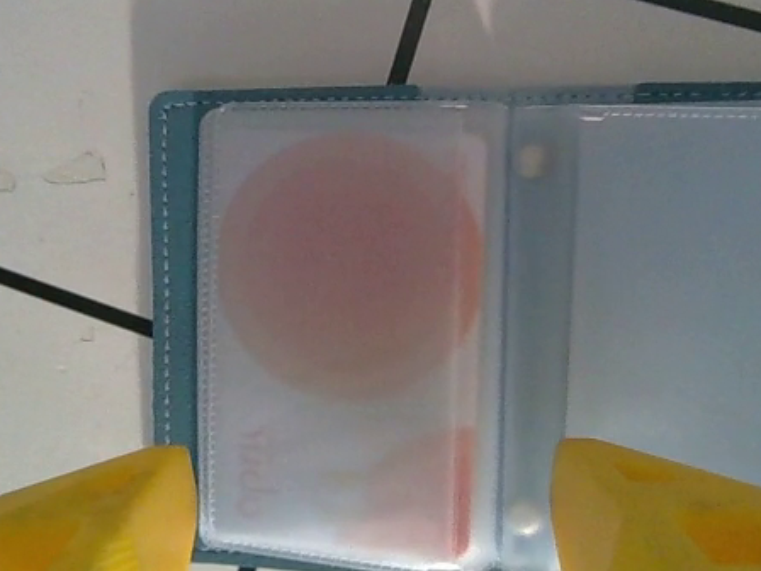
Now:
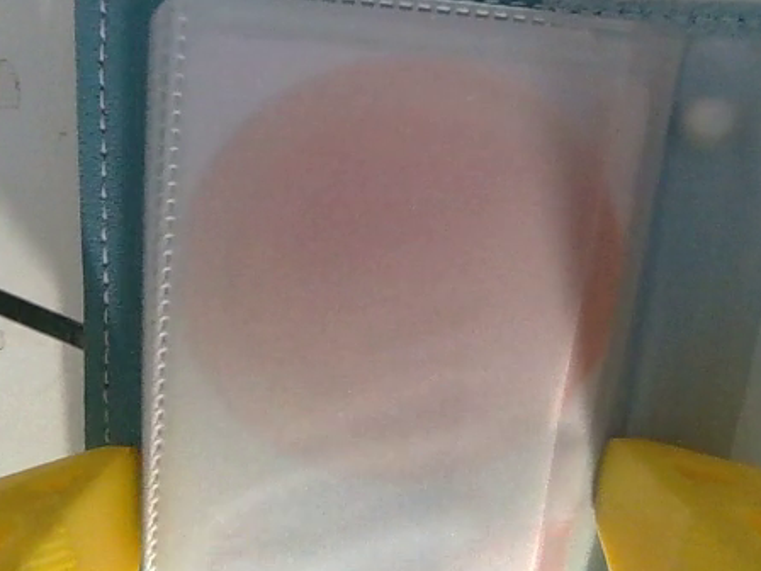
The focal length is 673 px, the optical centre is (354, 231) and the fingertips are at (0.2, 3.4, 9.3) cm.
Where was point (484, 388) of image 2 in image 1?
[404, 338]
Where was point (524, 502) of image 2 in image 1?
[439, 413]
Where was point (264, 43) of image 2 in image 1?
[257, 132]
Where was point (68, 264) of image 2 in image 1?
[137, 279]
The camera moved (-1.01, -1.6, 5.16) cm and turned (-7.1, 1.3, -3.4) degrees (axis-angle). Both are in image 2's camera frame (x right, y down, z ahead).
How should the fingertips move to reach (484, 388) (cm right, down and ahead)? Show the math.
Same point in image 1: (404, 338)
Lens distortion: small
Corrected for the turn = (404, 338) rotated by (7.1, -1.3, 3.4) degrees = (384, 256)
Shift in y = 256 - 388 = -132 px
Pixels from centre = 256 - 231 = 25 px
Depth = (focal length * move down - pixels from centre * move ahead) / shift = (673 * (-1.6) - 25 * 5.16) / (-132) = (-1076.8 - 129) / (-132) = -1205.8 / (-132) = 9.1 cm
Right of the camera = (x - centre x) * depth / focal length = (484 - 354) * 9.1 / 673 = 1.8 cm
Down from the camera = (y - centre y) * depth / focal length = (388 - 231) * 9.1 / 673 = 2.1 cm
Offset = (right, down, depth) - fingertips = (1.8, 2.1, 9.1) - (0.2, 3.4, 9.3) = (1.6, -1.3, -0.2) cm
Is that point where the fingertips would close? maybe
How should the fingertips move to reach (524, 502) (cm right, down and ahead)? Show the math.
Same point in image 1: (439, 413)
Lens distortion: small
Corrected for the turn = (439, 413) rotated by (7.1, -1.3, 3.4) degrees = (413, 330)
Shift in y = 330 - 502 = -172 px
Pixels from centre = 330 - 231 = 99 px
Depth = (focal length * move down - pixels from centre * move ahead) / shift = (673 * (-1.6) - 99 * 5.16) / (-172) = (-1076.8 - 510.84) / (-172) = -1587.64 / (-172) = 9.2 cm
Right of the camera = (x - centre x) * depth / focal length = (524 - 354) * 9.2 / 673 = 2.3 cm
Down from the camera = (y - centre y) * depth / focal length = (502 - 231) * 9.2 / 673 = 3.7 cm
Offset = (right, down, depth) - fingertips = (2.3, 3.7, 9.2) - (0.2, 3.4, 9.3) = (2.1, 0.3, -0.1) cm
Is that point where the fingertips would close? maybe
